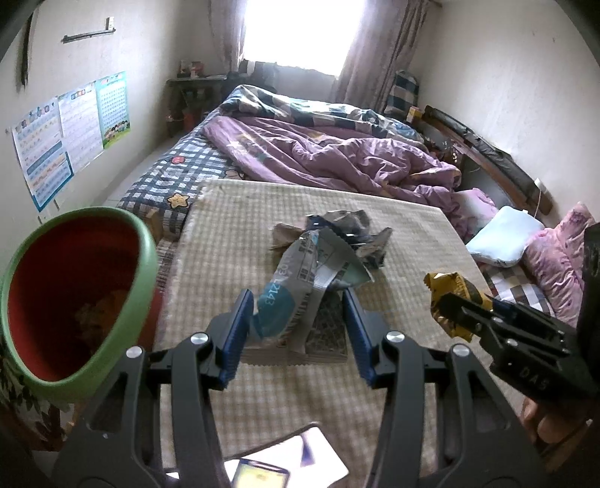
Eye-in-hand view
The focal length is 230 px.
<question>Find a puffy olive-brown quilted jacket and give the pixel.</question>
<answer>no puffy olive-brown quilted jacket in this image</answer>
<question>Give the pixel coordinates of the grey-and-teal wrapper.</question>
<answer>(x=296, y=285)</answer>
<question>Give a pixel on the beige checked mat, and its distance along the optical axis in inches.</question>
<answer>(x=233, y=240), 11.8 in</answer>
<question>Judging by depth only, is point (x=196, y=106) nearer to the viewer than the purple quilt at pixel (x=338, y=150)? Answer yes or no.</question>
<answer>no</answer>
